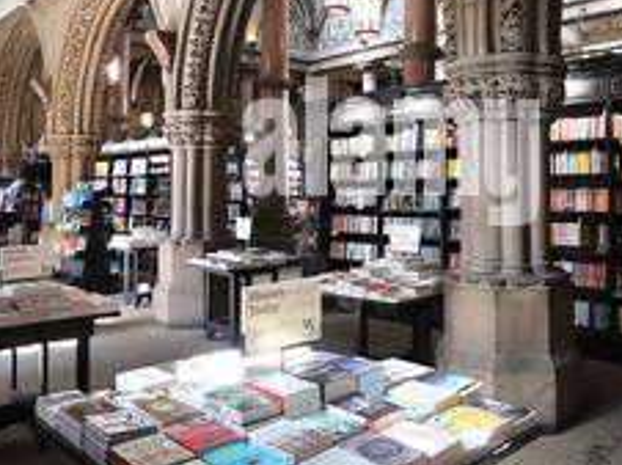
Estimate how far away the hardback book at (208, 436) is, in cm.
160.3
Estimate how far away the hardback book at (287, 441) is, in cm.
157.0
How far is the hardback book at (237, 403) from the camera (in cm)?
175.1
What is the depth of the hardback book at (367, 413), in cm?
178.6
